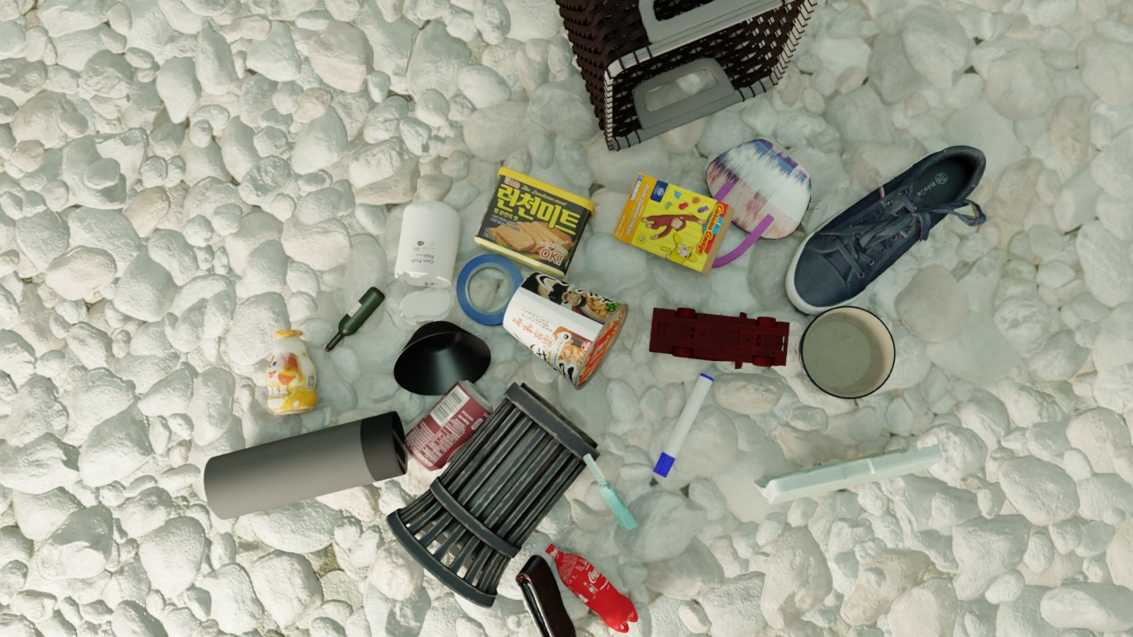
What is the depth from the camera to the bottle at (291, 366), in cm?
105.2
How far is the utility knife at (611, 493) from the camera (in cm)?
99.0
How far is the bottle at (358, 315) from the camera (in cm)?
107.3
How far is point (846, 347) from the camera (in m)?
0.999
